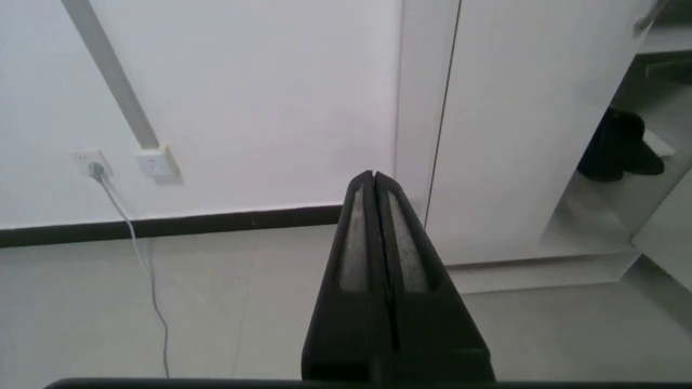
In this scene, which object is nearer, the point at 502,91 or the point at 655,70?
the point at 502,91

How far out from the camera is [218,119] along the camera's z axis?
0.668m

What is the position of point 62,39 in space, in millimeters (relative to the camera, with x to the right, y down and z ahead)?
(-452, -258, 554)

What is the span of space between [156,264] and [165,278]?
0.164 ft

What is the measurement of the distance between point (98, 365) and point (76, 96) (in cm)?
50.8

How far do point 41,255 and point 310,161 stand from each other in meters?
0.702

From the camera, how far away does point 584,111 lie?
436mm

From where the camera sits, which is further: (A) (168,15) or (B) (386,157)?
(B) (386,157)

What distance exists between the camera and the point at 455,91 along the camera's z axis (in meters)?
0.398

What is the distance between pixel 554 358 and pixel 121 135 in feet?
3.058

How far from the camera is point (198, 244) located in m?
0.842

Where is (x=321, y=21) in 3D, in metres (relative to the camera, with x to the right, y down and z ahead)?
(-0.037, -0.291, 0.566)

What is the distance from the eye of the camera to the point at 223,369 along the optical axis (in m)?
0.656

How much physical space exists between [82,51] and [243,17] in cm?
27.3

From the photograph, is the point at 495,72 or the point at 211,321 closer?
the point at 495,72

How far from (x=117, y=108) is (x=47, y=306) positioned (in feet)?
1.565

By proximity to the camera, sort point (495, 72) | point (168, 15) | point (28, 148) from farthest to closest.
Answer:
point (28, 148) > point (168, 15) > point (495, 72)

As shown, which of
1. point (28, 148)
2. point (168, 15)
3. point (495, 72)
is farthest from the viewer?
point (28, 148)

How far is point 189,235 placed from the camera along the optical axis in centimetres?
85.9

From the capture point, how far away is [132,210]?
31.74 inches

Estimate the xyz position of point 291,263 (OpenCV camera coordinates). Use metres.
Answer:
(-0.121, 0.145, 0.801)

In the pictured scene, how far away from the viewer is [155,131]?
67.5 centimetres

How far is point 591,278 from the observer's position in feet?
2.499
